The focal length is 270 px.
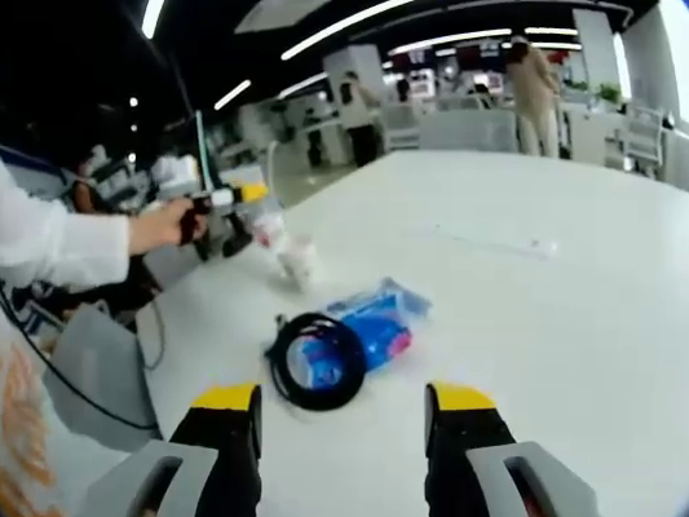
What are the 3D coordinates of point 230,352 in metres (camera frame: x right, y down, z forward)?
(-0.174, 0.144, 0.379)

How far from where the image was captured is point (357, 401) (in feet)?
0.876

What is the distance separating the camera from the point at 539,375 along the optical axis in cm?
21.7

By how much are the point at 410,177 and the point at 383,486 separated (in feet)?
2.616

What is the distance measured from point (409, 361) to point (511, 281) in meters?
0.194

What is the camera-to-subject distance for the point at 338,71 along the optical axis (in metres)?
4.065

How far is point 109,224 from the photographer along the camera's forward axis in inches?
11.87

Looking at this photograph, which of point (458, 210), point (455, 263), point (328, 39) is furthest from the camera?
point (328, 39)

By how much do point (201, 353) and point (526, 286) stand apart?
51.4 cm

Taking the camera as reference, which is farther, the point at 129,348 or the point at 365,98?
the point at 365,98

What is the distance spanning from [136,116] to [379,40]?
438.6cm

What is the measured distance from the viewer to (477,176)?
69.7 centimetres

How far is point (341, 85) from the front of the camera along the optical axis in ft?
9.871

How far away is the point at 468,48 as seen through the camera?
2.270 metres

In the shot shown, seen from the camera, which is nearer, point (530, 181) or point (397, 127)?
point (530, 181)

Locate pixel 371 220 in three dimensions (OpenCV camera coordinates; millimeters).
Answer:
(63, -88, 628)

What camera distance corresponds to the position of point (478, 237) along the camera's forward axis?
456mm

